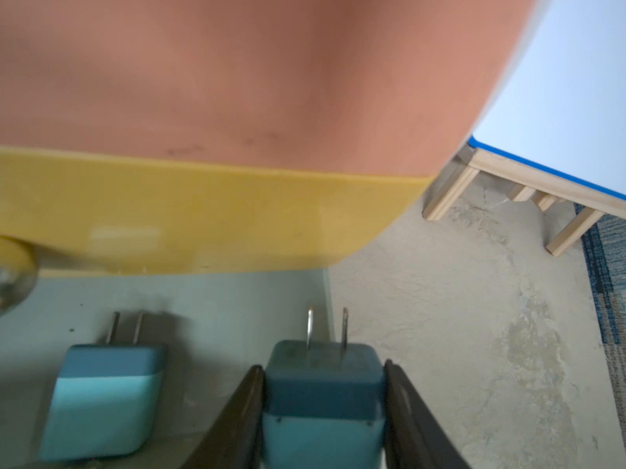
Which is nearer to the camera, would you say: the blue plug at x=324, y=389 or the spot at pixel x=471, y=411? the blue plug at x=324, y=389
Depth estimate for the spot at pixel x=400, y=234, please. 27.1 cm
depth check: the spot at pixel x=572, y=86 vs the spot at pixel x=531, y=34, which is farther the spot at pixel x=572, y=86
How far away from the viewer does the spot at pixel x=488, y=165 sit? 21.6 cm
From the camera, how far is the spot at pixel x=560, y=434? 25.0 cm
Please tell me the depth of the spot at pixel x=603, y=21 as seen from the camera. 19.5 cm
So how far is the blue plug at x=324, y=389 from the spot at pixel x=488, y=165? 22.4 cm
